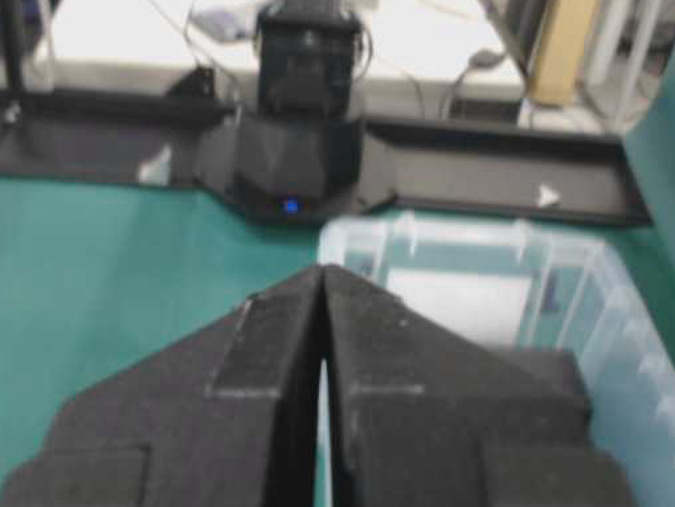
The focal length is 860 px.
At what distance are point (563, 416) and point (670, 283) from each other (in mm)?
736

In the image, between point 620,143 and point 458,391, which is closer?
point 458,391

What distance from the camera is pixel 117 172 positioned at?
0.798 m

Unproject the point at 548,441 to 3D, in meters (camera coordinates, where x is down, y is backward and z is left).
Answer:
(0.018, -0.083, -0.020)

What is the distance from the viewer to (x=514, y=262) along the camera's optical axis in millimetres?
532

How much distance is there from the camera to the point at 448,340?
11.4 cm

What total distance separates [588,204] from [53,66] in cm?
63.9

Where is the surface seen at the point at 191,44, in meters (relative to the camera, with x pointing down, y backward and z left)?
(-0.223, -0.918, 0.156)

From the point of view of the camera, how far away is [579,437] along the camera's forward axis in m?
0.083

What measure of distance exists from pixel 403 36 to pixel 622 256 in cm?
53.3

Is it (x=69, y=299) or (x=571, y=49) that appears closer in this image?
(x=69, y=299)

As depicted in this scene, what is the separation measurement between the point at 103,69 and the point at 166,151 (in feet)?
0.931

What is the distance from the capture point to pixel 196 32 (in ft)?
3.732

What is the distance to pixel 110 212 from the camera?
764mm

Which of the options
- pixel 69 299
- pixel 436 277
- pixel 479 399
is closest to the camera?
pixel 479 399

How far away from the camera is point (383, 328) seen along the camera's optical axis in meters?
0.117

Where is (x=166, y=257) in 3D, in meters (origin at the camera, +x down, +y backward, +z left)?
(0.003, -0.722, 0.144)

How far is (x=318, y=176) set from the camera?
760mm

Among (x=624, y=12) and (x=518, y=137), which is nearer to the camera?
(x=518, y=137)

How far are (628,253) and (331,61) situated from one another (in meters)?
0.326

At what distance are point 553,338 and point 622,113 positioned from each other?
193.7 cm

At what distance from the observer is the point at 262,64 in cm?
74.5

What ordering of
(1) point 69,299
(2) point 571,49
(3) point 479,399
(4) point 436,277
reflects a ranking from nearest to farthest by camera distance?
1. (3) point 479,399
2. (4) point 436,277
3. (1) point 69,299
4. (2) point 571,49
